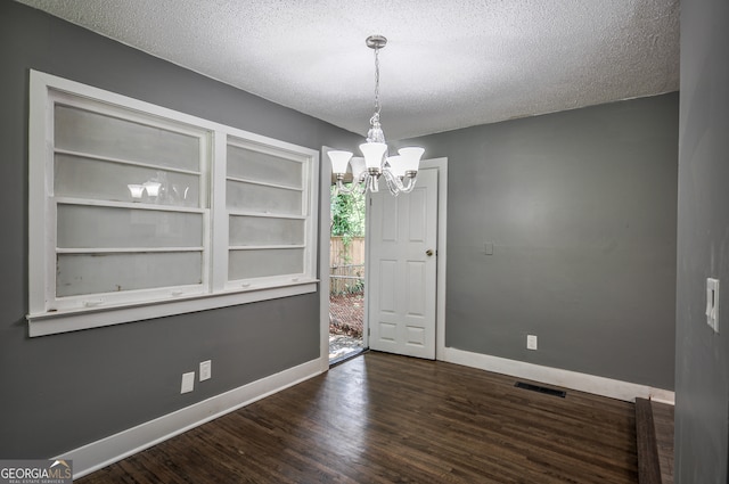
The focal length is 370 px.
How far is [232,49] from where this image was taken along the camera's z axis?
2.24 m

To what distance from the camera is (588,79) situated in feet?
8.59

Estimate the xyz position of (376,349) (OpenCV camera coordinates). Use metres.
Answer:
(0.14, 1.23, 4.25)

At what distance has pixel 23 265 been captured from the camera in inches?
71.5

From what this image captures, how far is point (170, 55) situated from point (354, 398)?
2.75 m

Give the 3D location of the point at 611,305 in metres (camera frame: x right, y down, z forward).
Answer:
(2.04, 0.53, 3.05)

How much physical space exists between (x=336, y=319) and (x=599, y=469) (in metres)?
3.96

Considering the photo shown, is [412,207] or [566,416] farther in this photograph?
[412,207]

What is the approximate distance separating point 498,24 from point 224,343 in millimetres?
2689

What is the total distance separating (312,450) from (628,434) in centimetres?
207

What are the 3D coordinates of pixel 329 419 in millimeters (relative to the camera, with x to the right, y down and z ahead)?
(-244, 1250, 2602)

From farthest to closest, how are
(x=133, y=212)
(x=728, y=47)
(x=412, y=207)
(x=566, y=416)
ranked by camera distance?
(x=412, y=207), (x=566, y=416), (x=133, y=212), (x=728, y=47)

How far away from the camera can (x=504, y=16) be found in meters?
1.88

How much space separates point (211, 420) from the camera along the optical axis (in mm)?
2586

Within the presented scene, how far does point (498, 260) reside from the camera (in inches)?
141

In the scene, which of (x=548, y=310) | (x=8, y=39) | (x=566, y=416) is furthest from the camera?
(x=548, y=310)

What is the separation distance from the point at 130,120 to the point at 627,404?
4083mm

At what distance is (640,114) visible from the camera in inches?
115

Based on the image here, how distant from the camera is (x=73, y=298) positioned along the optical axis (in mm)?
2020

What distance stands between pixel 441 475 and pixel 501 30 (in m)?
2.44

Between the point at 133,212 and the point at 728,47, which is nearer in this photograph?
the point at 728,47

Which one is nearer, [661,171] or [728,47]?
[728,47]

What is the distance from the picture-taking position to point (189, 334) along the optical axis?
2512 mm
